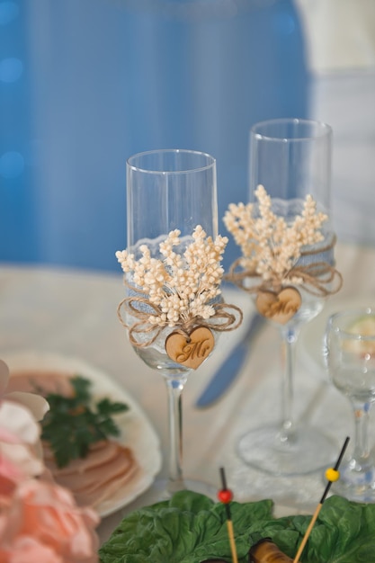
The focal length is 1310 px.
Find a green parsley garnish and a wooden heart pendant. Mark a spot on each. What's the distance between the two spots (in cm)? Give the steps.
Green parsley garnish: at (78, 422), depth: about 82.8 cm
Wooden heart pendant: at (190, 346), depth: about 73.1 cm
Gap across the image: about 8.8 cm
Depth gap = 82.8 - 73.1 = 9.7 cm
Distance = sqrt(gap across the image^2 + depth gap^2) = sqrt(8.8^2 + 9.7^2) = 13.1 cm
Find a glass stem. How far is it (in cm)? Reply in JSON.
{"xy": [288, 381], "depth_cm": 86.4}
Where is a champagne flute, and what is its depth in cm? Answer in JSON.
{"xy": [294, 281], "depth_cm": 81.2}
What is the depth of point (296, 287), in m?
0.825
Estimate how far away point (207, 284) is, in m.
0.721
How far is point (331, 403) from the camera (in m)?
0.906
